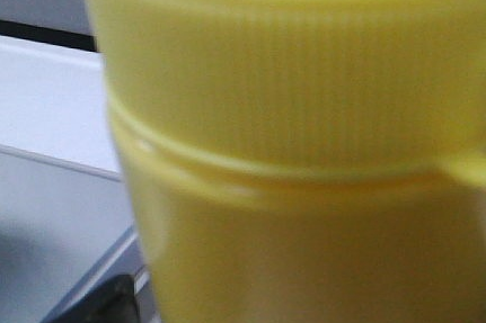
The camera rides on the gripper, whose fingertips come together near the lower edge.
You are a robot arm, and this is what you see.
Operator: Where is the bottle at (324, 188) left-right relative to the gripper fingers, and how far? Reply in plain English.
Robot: Something like 0.2 centimetres to the left.
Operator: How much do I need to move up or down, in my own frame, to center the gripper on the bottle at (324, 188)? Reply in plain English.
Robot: 4.3 centimetres up in the wrist view.
